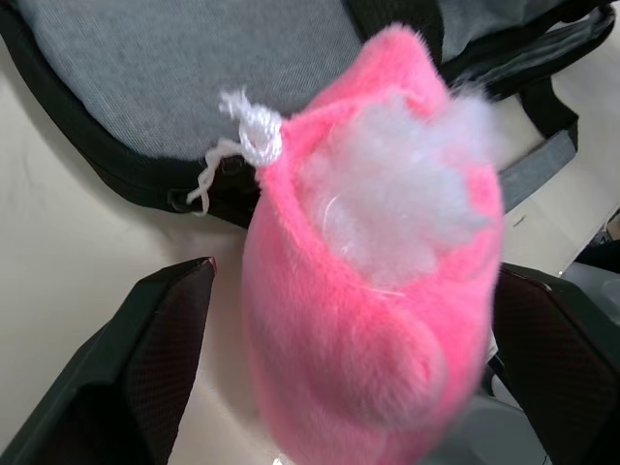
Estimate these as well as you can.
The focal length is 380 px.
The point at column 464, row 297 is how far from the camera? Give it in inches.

Close to 2.7 in.

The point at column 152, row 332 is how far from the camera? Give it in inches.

Close to 2.6 in.

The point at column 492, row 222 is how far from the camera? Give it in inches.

Close to 2.8 in.

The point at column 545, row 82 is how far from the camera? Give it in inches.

Close to 9.4 in.

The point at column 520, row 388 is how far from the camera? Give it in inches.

Close to 3.2 in.

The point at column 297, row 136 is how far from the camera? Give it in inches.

Close to 3.0 in.

